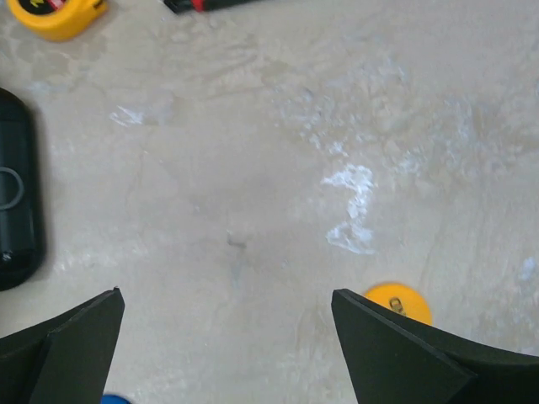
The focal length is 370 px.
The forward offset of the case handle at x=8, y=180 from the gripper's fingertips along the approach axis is 0.108m.
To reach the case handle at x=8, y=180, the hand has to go left.
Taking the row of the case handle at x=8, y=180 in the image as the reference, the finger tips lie below it.
